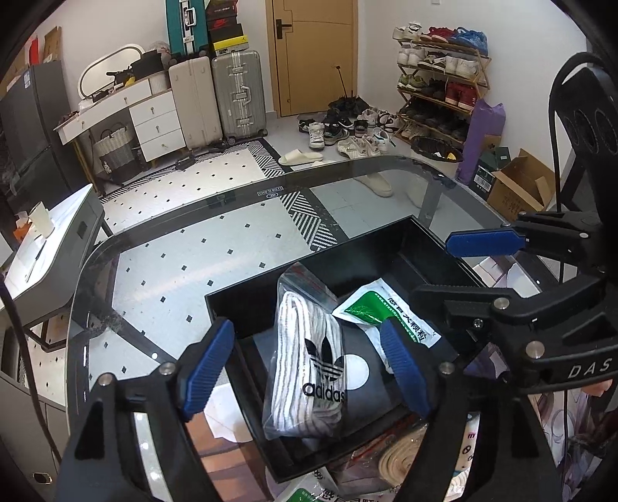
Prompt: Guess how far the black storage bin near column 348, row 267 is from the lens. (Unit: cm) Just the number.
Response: 18.7

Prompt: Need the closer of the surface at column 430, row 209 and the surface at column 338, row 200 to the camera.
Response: surface at column 430, row 209

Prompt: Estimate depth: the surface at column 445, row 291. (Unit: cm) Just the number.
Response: 9.2

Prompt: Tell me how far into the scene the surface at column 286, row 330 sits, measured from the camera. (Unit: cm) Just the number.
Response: 14.3

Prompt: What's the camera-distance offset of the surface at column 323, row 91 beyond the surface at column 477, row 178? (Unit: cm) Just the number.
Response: 88.1

